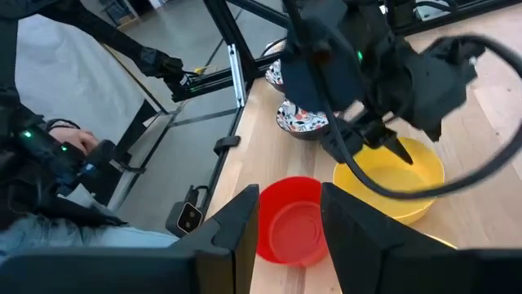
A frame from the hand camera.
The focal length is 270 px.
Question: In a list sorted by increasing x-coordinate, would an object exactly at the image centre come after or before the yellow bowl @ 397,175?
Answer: Before.

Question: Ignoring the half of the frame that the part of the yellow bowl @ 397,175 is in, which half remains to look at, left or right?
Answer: Left.

